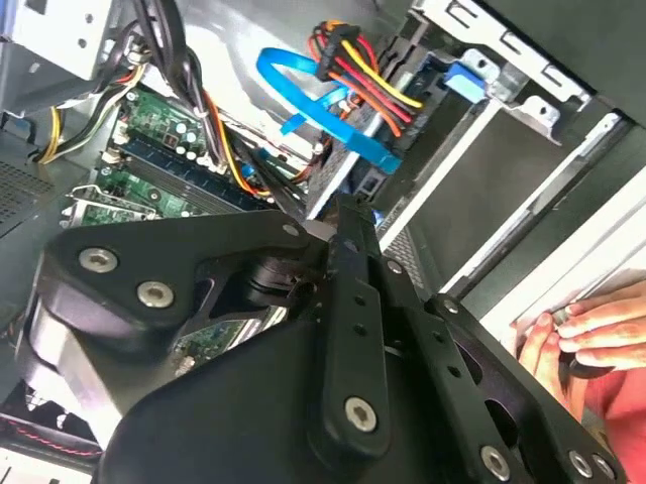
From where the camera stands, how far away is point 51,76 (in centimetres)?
20.3

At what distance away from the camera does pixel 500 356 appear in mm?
107

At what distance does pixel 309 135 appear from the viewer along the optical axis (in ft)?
1.11

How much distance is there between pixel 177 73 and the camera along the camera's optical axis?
234 millimetres

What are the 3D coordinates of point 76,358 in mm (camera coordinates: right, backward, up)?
(-43, -69, -21)

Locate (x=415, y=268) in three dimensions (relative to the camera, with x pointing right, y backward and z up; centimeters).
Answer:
(6.5, -27.9, -2.1)

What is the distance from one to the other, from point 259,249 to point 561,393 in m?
0.46

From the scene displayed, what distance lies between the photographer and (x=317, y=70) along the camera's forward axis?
18.1cm

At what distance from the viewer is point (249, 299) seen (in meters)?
0.11

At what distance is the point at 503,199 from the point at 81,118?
32.6 centimetres

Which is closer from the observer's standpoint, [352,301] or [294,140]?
[352,301]

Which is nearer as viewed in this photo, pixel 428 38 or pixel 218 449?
pixel 218 449

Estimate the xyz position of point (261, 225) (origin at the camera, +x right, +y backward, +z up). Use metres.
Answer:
(-0.017, -0.112, 0.004)

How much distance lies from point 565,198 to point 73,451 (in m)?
0.37

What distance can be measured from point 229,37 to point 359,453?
12.46 inches

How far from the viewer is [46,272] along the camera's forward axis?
0.07 m

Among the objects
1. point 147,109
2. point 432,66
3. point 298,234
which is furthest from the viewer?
point 147,109

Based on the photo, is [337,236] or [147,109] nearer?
[337,236]

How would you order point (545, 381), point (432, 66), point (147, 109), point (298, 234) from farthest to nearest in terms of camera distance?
point (545, 381)
point (147, 109)
point (432, 66)
point (298, 234)

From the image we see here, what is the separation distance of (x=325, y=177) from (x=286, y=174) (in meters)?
0.07

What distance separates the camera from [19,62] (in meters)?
0.17

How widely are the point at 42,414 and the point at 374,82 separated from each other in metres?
0.35

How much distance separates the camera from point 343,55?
0.17 metres
